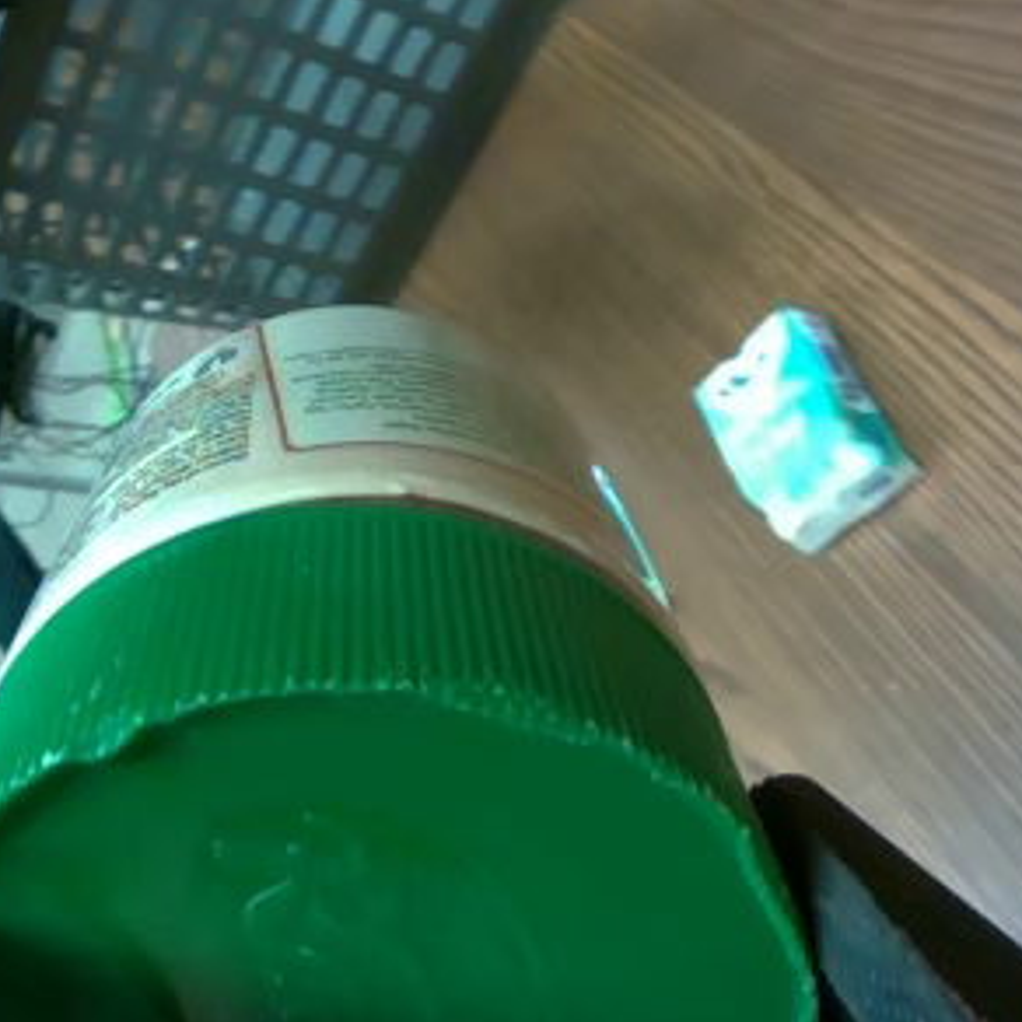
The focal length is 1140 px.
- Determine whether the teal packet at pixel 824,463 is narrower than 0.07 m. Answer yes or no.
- yes
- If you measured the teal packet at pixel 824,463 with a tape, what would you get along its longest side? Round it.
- 0.07 m
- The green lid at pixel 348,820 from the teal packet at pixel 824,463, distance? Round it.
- 0.34 m
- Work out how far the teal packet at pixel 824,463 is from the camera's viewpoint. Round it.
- 0.38 m
